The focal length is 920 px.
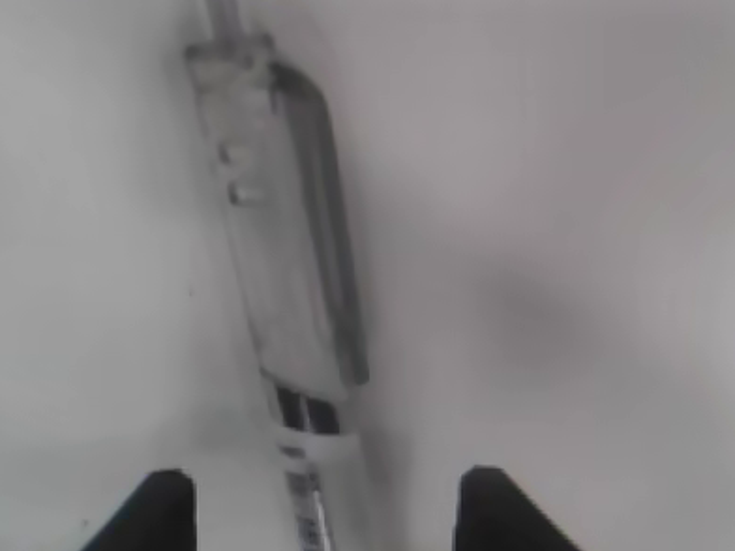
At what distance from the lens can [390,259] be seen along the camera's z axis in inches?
4.86

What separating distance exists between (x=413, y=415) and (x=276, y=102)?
0.162ft

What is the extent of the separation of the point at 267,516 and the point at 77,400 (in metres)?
0.032

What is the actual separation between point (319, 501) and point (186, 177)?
0.154ft

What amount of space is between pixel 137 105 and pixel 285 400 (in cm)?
4.2

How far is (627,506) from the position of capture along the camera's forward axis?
141 mm

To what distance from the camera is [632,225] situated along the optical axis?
0.127m

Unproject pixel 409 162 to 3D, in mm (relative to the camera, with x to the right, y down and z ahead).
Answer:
(5, -15, 120)

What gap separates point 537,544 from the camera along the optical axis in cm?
9.7

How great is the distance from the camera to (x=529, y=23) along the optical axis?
0.384ft

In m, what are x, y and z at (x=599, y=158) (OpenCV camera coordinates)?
(0.030, -0.015, 0.124)

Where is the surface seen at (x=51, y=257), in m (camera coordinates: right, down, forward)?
(-0.040, -0.002, 0.116)

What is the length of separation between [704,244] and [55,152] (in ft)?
0.285

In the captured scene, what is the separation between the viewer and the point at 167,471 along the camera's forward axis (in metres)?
0.116

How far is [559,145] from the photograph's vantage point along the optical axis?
122 mm

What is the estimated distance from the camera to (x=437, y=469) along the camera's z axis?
134 mm

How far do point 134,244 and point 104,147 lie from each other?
0.013 metres

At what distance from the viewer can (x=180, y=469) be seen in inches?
5.03

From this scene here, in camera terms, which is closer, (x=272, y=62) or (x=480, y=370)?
(x=272, y=62)

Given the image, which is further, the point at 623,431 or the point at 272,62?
the point at 623,431
